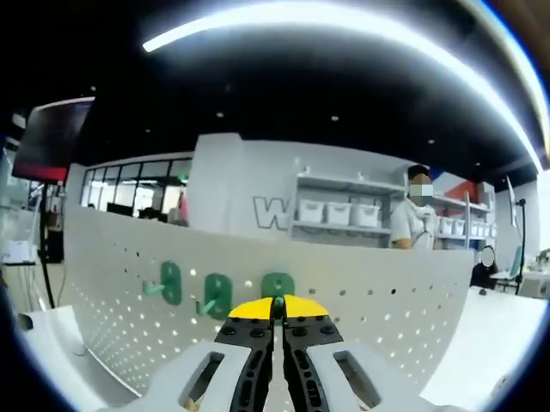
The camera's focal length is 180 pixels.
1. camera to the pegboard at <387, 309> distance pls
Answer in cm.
12.8 cm
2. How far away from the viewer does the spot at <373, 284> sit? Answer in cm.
13.2 cm
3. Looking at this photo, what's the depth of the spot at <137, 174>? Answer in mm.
3569 mm
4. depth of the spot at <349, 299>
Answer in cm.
13.2 cm
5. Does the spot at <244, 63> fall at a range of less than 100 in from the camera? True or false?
true
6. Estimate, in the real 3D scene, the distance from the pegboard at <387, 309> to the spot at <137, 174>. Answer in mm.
5156 mm
